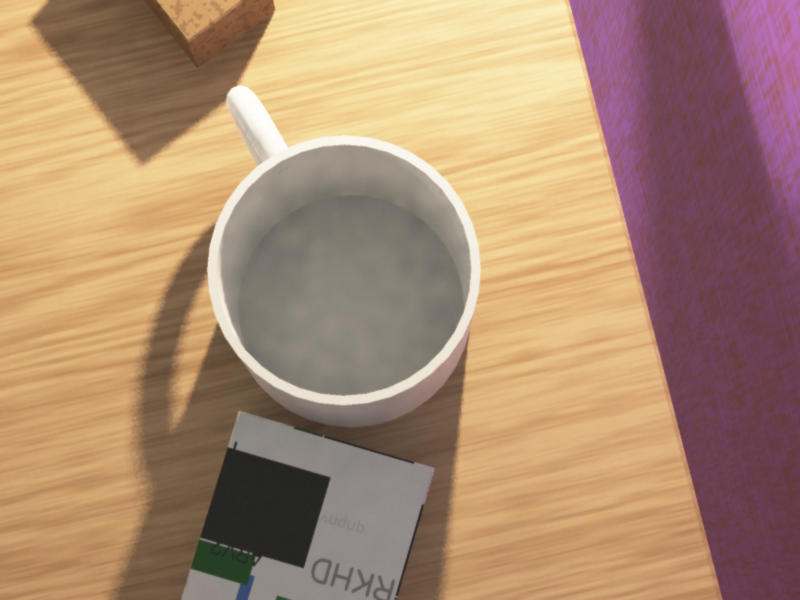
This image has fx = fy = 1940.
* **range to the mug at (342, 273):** 734 millimetres
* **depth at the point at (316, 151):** 659 millimetres
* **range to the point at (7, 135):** 747 millimetres
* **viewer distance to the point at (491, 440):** 729 millimetres
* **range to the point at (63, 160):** 745 millimetres
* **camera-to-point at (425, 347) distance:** 730 millimetres
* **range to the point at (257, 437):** 701 millimetres
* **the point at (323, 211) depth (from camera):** 738 millimetres
